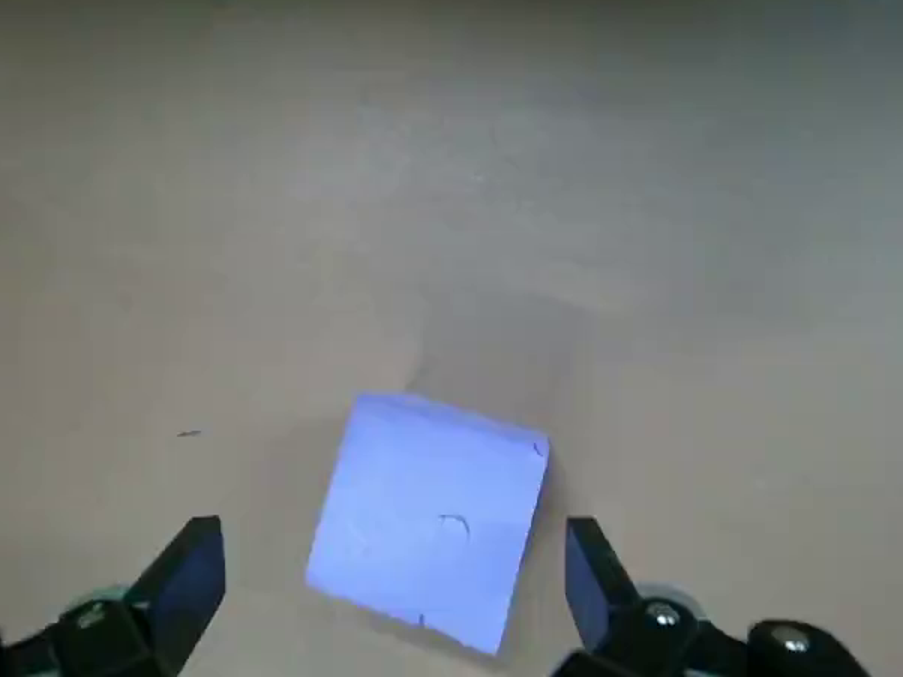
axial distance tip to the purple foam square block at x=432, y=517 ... 16 millimeters
